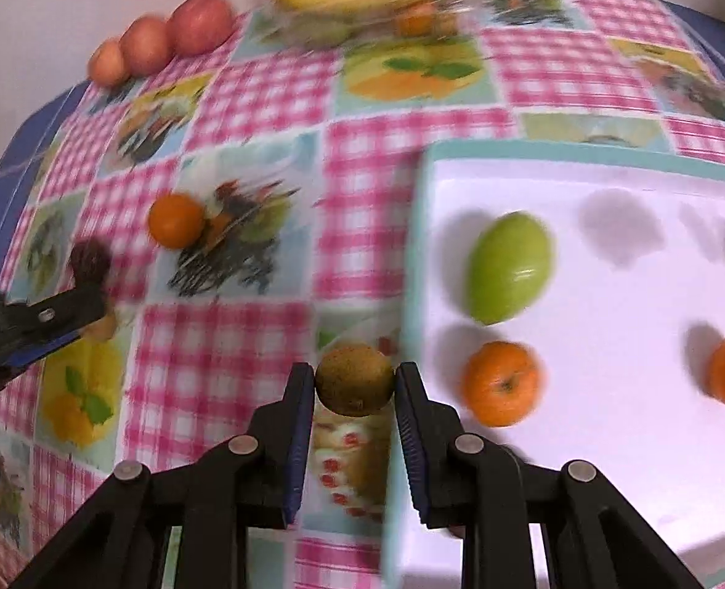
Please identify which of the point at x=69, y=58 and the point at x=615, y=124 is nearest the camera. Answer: point at x=615, y=124
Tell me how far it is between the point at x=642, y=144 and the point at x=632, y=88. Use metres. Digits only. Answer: 0.059
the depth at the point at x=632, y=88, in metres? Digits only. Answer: 0.196
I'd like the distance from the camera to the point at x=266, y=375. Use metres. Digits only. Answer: 0.192
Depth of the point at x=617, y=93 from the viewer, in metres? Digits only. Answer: 0.196
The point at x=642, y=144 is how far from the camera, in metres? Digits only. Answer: 0.182
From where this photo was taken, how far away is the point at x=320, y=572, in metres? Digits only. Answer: 0.150
